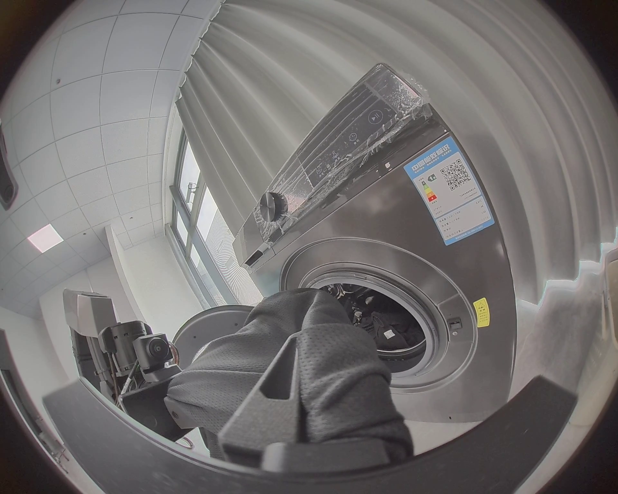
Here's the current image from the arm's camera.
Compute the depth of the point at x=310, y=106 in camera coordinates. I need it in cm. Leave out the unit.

62.9

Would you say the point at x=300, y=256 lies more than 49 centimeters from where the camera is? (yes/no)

No

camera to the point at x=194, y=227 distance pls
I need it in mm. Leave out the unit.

2426

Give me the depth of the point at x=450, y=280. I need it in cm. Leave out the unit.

18.0

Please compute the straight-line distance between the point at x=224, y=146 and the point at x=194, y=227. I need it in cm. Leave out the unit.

206.0

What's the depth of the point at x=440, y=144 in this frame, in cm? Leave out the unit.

13.4

